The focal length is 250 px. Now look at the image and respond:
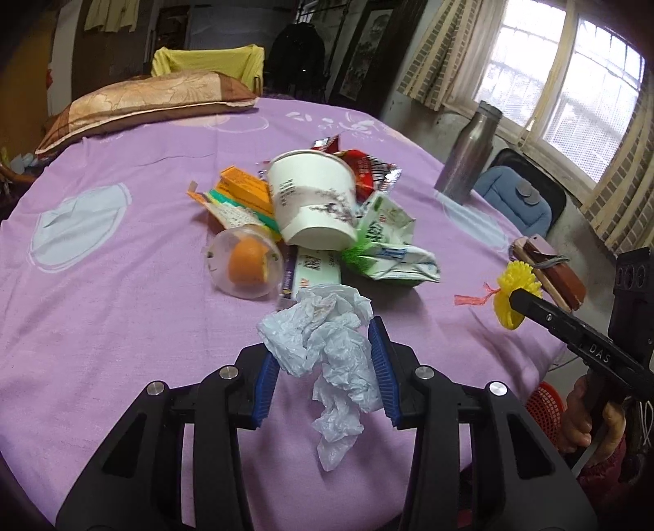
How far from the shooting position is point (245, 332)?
0.165 m

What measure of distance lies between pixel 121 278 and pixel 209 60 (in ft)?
4.158

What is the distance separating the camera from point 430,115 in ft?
4.432

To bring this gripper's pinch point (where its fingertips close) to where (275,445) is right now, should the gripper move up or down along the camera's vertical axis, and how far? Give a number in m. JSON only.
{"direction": "down", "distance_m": 0.071}

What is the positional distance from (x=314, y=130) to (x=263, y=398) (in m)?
0.569

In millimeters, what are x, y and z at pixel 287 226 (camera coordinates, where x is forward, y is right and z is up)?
(184, -29, 26)

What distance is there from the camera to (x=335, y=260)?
0.210 metres

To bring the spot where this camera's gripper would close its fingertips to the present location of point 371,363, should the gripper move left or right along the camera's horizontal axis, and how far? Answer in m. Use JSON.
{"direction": "right", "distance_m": 0.020}

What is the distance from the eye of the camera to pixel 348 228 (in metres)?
0.190

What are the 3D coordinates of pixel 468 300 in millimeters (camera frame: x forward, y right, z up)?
(242, 153, -43)

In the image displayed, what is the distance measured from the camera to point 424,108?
1378 mm

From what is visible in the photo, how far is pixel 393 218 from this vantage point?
0.242m

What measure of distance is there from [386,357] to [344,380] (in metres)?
0.025

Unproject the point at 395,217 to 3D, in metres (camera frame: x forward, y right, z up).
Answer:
(0.243, 0.068, 0.044)

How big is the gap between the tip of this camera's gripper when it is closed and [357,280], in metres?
0.102

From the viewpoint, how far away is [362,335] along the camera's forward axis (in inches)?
4.31

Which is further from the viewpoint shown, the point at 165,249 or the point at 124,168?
the point at 124,168

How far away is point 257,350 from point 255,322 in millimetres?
87

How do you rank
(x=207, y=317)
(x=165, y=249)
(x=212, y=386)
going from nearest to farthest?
(x=212, y=386), (x=207, y=317), (x=165, y=249)

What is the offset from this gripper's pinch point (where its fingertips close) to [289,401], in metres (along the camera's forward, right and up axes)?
(0.007, -0.023, -0.052)

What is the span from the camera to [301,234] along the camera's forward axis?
0.180 metres

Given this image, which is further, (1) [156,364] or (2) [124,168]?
(2) [124,168]

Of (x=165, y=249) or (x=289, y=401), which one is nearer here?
(x=289, y=401)

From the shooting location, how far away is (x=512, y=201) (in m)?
0.893

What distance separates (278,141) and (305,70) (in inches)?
86.63

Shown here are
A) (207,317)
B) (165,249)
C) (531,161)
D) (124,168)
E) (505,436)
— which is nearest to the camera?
(505,436)

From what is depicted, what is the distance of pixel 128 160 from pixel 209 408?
422 millimetres
